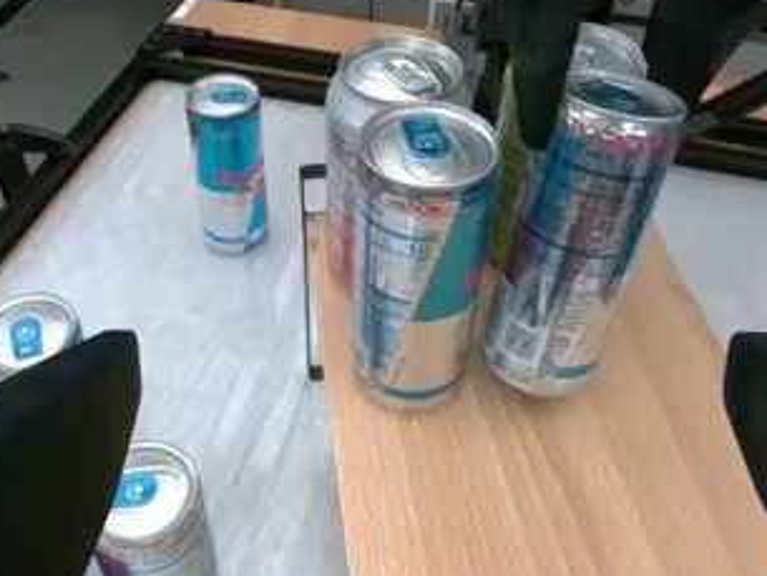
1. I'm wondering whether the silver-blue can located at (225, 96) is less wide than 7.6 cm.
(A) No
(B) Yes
(B)
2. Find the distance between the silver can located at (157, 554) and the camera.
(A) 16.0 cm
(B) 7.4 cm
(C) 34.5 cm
(C)
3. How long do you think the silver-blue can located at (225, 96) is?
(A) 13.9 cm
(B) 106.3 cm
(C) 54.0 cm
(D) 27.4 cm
(A)
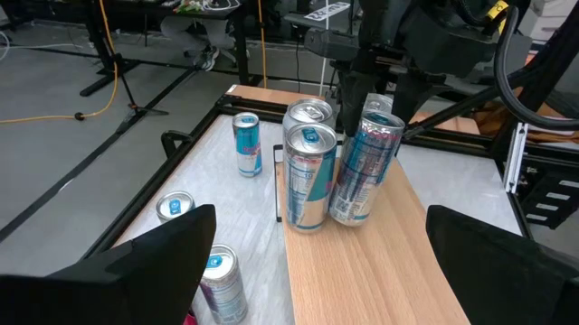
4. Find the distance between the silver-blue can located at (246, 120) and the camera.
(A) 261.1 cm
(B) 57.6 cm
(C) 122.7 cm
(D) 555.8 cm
(B)
